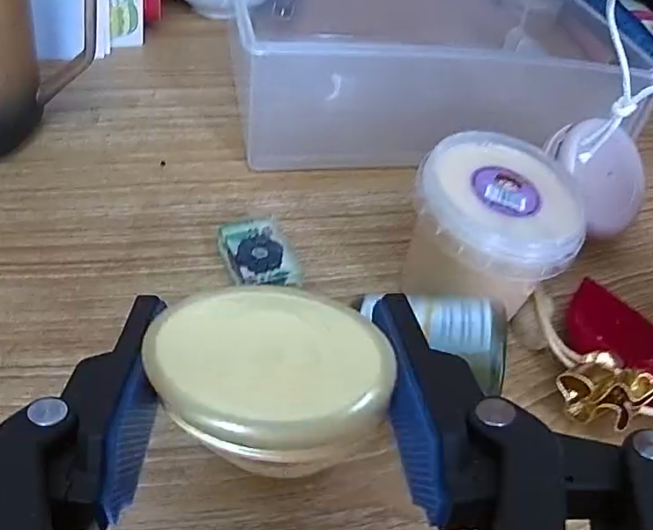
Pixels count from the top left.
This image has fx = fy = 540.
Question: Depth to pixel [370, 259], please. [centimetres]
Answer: 24.3

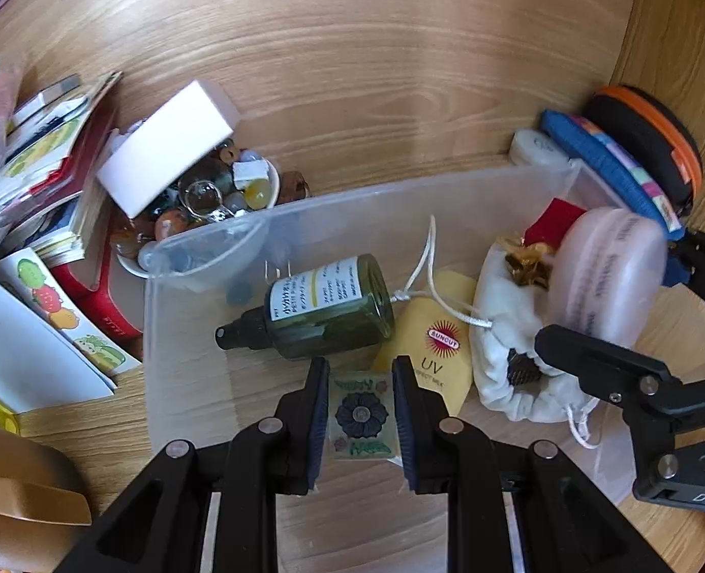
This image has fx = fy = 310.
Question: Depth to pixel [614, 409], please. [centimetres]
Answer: 13.7

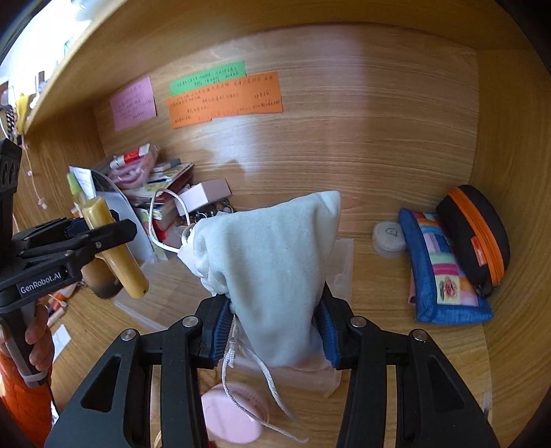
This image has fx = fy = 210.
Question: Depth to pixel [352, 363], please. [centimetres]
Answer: 6.3

